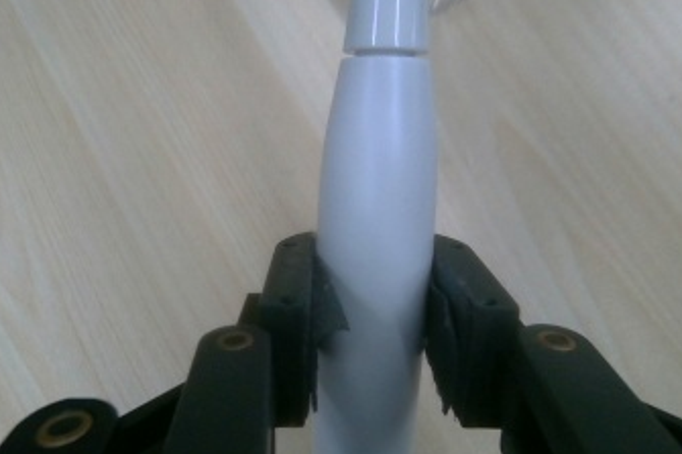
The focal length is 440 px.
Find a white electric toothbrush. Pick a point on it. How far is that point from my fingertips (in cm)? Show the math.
Where the fingertips would meet: pixel (362, 263), depth ≈ 11.2 cm
White electric toothbrush: pixel (377, 196), depth ≈ 8.2 cm
Forward = object depth − fingertip depth = 8.2 − 11.2 = -3.0 cm
Right of the fingertips ≈ 0.1 cm
Down from the fingertips ≈ -1.4 cm
Total distance = √(forward² + right² + down²) = √((-3.0)² + 0.1² + (-1.4)²) = 3.3 cm
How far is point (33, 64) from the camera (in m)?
0.19
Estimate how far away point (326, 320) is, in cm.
8.6
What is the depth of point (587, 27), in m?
0.19
